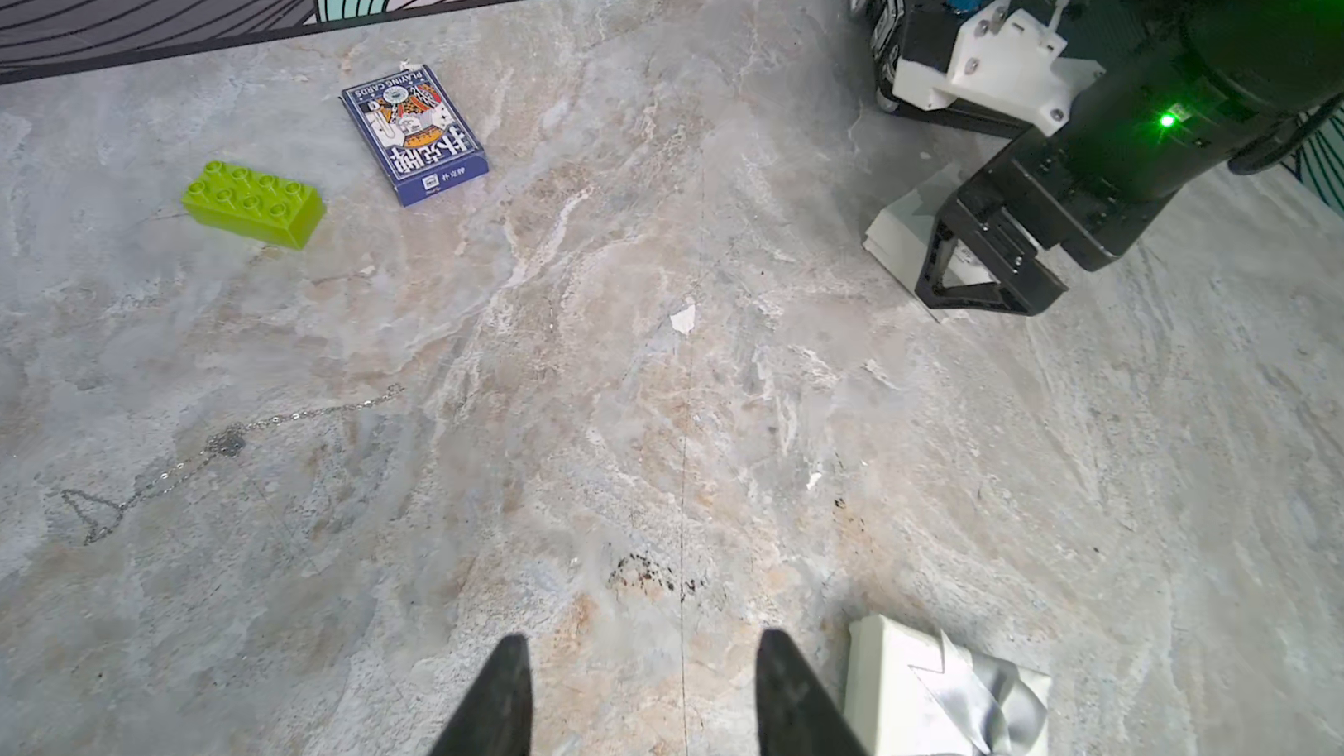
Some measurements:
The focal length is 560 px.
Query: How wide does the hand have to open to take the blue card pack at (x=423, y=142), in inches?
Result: 2.3in
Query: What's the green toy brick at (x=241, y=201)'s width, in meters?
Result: 0.035m
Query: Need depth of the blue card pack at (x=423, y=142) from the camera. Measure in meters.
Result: 0.356m
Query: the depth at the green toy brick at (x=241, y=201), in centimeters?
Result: 31.8cm
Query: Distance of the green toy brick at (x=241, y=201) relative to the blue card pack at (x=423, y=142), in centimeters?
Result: 10.6cm
